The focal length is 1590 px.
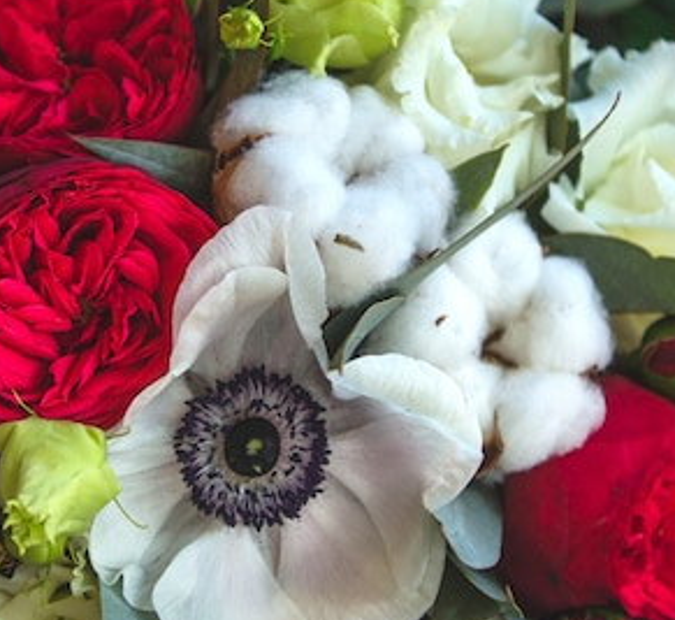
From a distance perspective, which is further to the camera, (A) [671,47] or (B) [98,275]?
(A) [671,47]

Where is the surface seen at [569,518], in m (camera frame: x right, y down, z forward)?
(0.07, 0.07, 0.51)

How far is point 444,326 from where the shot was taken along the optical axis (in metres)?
0.49

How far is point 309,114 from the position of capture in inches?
19.5

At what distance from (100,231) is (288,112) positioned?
70 mm

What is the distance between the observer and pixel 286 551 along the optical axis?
20.0 inches

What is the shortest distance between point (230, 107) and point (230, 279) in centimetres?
7

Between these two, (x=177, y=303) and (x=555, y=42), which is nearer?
(x=177, y=303)

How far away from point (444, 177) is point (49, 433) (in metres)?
0.15

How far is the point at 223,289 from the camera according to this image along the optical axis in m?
0.47

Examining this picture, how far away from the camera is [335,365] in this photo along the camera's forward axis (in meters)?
0.48

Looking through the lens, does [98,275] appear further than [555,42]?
No

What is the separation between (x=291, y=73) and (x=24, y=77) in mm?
87

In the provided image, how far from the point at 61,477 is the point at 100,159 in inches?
4.1

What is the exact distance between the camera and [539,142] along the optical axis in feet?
1.79

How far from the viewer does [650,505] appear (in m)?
0.50

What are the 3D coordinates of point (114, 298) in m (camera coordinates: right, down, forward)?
(-0.07, 0.00, 0.48)

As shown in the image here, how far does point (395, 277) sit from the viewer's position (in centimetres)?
49

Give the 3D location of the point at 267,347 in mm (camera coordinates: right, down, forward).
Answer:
(-22, 12, 501)

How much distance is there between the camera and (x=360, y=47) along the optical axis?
522mm
